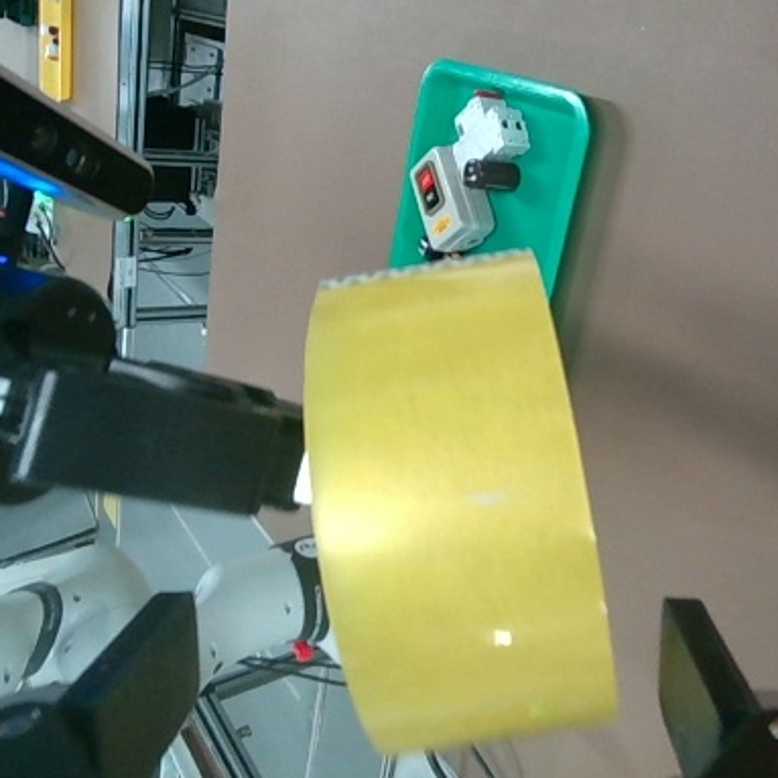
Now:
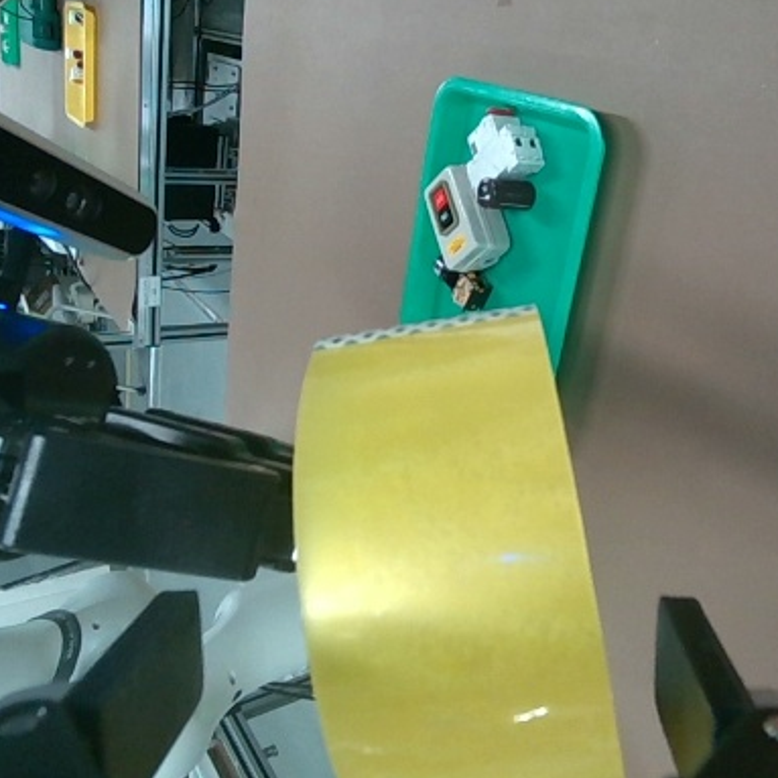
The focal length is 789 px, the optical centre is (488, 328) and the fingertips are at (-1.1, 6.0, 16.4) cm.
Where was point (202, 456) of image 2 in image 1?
[205, 399]
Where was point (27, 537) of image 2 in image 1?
[40, 470]
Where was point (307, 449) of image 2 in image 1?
[317, 377]
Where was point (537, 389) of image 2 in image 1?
[535, 320]
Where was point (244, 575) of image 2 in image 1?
[249, 510]
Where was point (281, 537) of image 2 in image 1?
[281, 476]
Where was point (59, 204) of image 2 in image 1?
[60, 160]
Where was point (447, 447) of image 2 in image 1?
[450, 373]
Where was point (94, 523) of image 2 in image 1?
[104, 458]
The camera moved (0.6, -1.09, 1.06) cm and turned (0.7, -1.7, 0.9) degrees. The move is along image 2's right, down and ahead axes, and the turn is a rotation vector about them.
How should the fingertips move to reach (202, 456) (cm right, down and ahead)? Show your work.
Match in image 1: (205, 399)
Lens distortion: small
Corrected for the turn = (205, 399) rotated by (-0.7, 1.7, -0.9) degrees = (232, 412)
Disparity in y = 412 - 456 = -44 px
Pixels from centre = 412 - 328 = 84 px
Depth = (focal length * move down - pixels from centre * move ahead) / disparity = (789 * (-1.09) - 84 * 1.06) / (-44) = (-860.01 - 89.04) / (-44) = -949.05 / (-44) = 21.6 cm
Right of the camera = (x - centre x) * depth / focal length = (202 - 488) * 21.6 / 789 = -7.8 cm
Down from the camera = (y - centre y) * depth / focal length = (456 - 328) * 21.6 / 789 = 3.5 cm
Offset = (right, down, depth) - fingertips = (-7.8, 3.5, 21.6) - (-1.1, 6.0, 16.4) = (-6.7, -2.5, 5.2) cm
Is that point where the fingertips would close? no
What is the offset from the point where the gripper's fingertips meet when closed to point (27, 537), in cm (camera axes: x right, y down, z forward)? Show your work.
Match in image 1: (40, 470)
Lens distortion: small
Corrected for the turn = (40, 470) rotated by (-0.7, 1.7, -0.9) degrees = (72, 484)
Disparity in y = 484 - 537 = -53 px
Pixels from centre = 484 - 328 = 156 px
Depth = (focal length * move down - pixels from centre * move ahead) / disparity = (789 * (-1.09) - 156 * 1.06) / (-53) = (-860.01 - 165.36) / (-53) = -1025.37 / (-53) = 19.3 cm
Right of the camera ≈ -11.5 cm
Down from the camera ≈ 5.2 cm
Offset = (right, down, depth) - fingertips = (-11.5, 5.2, 19.3) - (-1.1, 6.0, 16.4) = (-10.4, -0.8, 2.9) cm
Is that point where the fingertips would close? no
